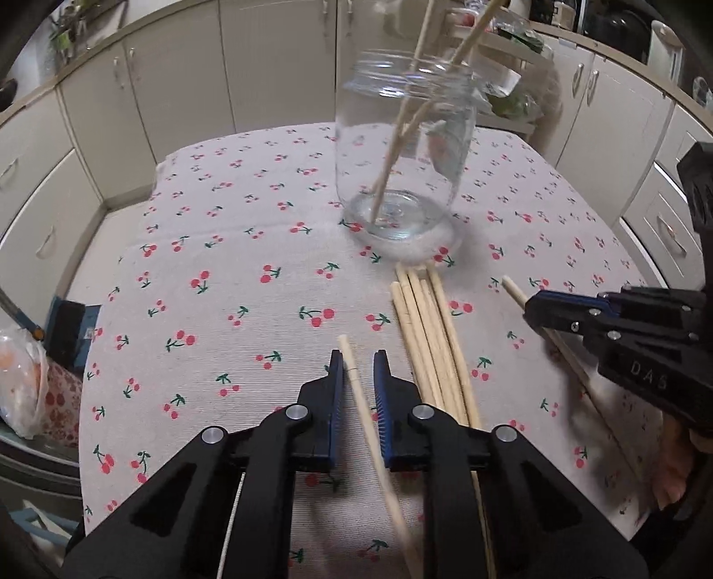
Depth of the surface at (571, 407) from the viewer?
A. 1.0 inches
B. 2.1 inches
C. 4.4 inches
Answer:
C. 4.4 inches
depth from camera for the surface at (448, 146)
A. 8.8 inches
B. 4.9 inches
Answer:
B. 4.9 inches
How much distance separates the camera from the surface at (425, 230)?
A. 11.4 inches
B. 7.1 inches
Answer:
B. 7.1 inches
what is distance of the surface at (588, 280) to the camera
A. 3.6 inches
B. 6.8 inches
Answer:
B. 6.8 inches
